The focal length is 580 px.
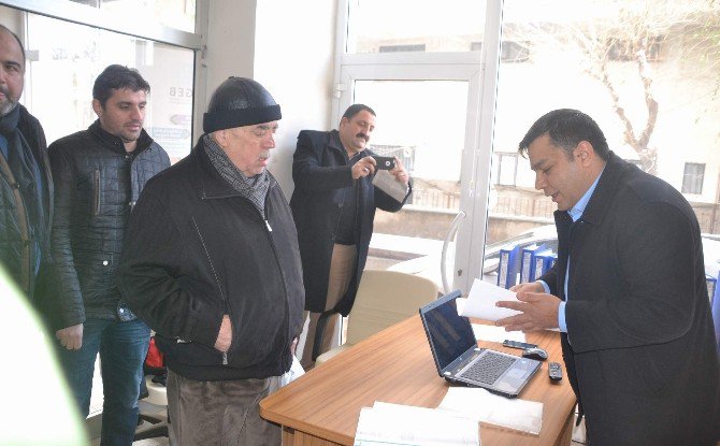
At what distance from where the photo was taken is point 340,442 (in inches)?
63.3

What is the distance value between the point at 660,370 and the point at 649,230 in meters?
0.38

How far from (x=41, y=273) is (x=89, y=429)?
1.08m

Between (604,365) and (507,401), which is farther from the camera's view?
(507,401)

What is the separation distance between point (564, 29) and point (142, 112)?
2.36 metres

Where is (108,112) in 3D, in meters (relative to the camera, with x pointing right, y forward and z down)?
(-1.06, 2.42, -0.46)

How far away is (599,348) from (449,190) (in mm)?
2202

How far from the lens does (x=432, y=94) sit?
3.70 metres

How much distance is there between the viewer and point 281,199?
80.7 inches

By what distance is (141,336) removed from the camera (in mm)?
2537

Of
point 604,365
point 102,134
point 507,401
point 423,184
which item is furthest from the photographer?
point 423,184

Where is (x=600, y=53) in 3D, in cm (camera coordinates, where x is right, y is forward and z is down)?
(135, 324, -95)

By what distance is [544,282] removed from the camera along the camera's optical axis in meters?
2.20

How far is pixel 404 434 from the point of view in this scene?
1514mm

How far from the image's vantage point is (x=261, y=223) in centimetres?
184

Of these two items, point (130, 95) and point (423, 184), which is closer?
point (130, 95)

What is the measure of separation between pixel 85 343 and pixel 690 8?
11.0 feet

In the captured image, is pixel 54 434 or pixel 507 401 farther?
pixel 54 434

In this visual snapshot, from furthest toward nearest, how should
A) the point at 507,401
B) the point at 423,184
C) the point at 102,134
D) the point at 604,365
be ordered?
the point at 423,184 → the point at 102,134 → the point at 507,401 → the point at 604,365

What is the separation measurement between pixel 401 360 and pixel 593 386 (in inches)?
31.9

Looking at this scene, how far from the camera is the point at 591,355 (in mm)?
1586

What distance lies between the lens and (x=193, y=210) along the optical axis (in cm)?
175

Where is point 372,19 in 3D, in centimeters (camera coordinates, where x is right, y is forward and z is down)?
(8, 387, -136)
